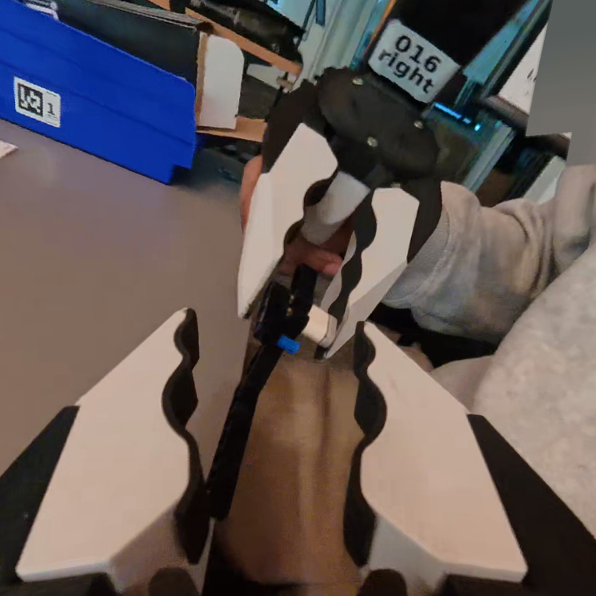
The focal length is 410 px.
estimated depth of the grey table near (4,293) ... 9 inches
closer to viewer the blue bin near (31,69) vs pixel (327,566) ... Pixel (327,566)
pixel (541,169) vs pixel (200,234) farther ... Pixel (541,169)
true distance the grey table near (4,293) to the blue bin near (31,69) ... 11 inches
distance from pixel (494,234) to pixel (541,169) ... 18 inches
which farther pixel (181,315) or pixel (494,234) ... Pixel (494,234)
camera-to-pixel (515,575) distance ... 2 inches
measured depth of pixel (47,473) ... 3 inches
